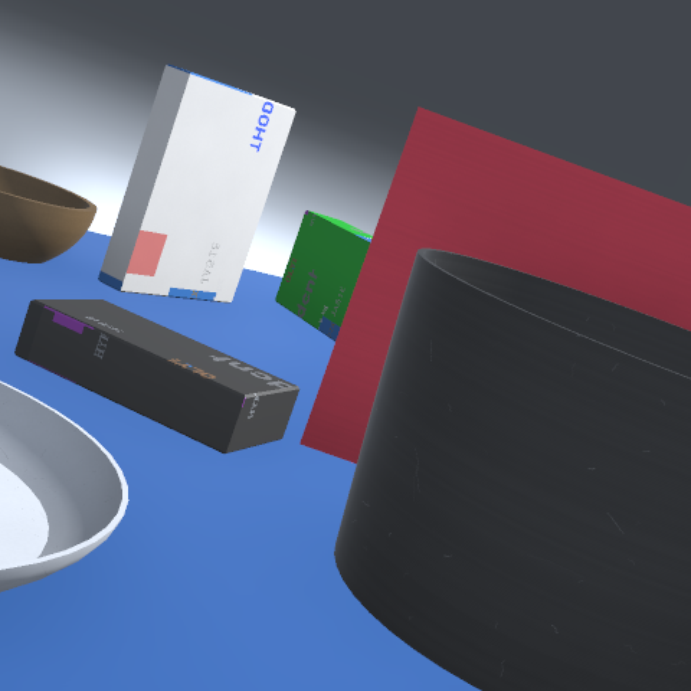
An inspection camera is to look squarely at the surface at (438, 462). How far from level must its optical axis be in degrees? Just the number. 4
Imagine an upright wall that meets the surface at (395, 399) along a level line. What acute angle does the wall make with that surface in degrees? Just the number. 4
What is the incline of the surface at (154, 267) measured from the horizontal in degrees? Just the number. 90
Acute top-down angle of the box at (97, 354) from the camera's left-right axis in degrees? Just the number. 24
